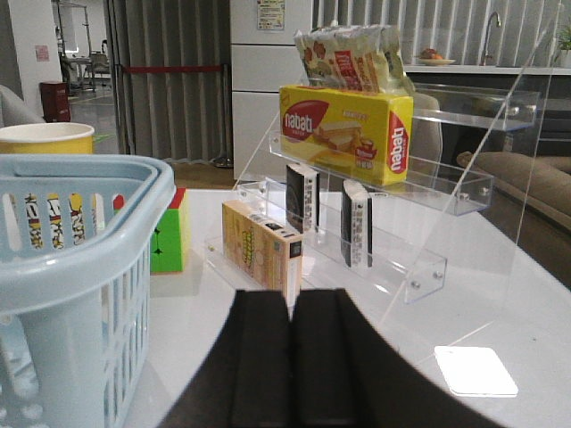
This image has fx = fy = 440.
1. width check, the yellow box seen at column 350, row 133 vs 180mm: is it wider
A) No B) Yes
A
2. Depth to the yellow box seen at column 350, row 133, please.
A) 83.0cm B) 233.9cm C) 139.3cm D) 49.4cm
D
